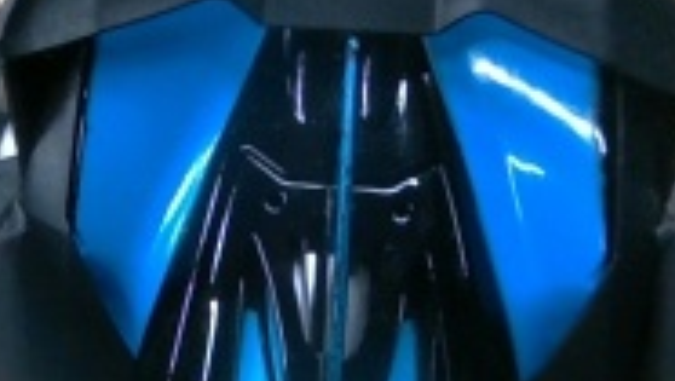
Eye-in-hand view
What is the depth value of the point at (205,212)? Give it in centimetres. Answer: Roughly 8 cm
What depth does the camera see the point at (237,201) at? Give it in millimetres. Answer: Roughly 76 mm
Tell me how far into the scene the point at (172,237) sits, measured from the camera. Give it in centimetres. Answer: Roughly 7 cm
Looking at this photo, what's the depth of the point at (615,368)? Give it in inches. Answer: Roughly 3 in
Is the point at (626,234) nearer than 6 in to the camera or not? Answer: Yes
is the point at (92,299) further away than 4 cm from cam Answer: Yes
